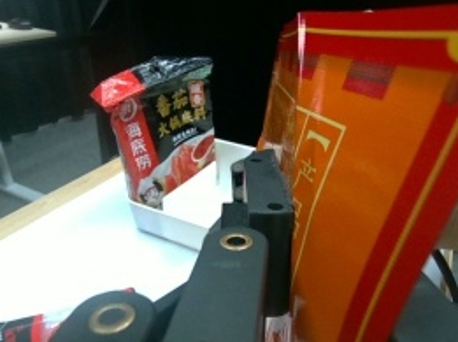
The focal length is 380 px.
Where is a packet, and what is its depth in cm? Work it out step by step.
Pixel: (155, 97)
Opposite edges: (145, 62), (189, 177)
Size in pixels = √((189 - 145)² + (177 - 62)²) = 123 px
Physical size ≈ 15.1 cm
Distance from the camera = focal length × physical size / size in pixels = 380 × 15.1 / 123 = 46.7 cm
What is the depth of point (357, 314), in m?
0.06
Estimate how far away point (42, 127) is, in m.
2.33
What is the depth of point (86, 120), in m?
2.52
